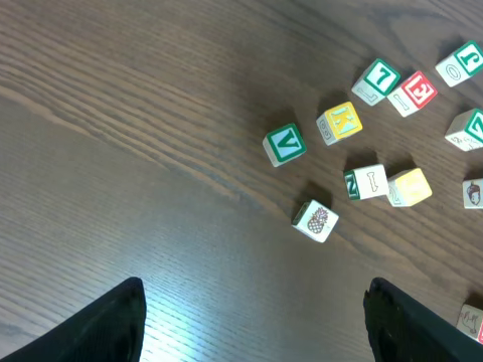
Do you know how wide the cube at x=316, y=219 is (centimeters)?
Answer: Approximately 3.5 centimeters.
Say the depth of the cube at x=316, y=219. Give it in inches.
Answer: Close to 12.0 inches.
